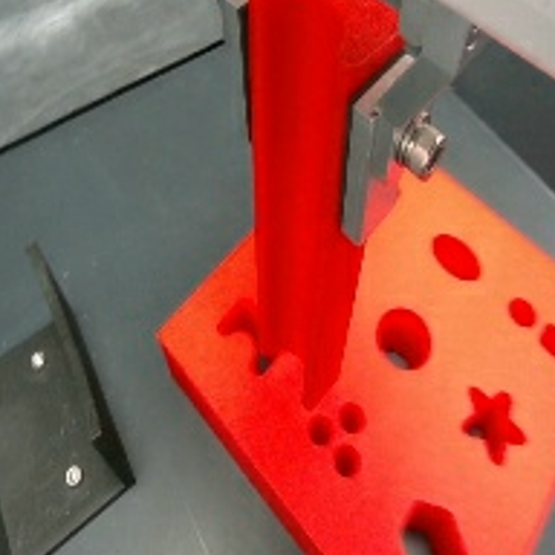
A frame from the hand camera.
I need to know: is the spot at pixel (x=328, y=36) nearer the camera than the spot at pixel (x=513, y=65) is?
Yes
Report the depth value at the spot at pixel (x=409, y=475). (Unit: centimetres) Reply in plain English.
Roughly 26.4 cm.
I wonder if the spot at pixel (x=177, y=44) is further away from the camera than the spot at pixel (x=145, y=281).
Yes
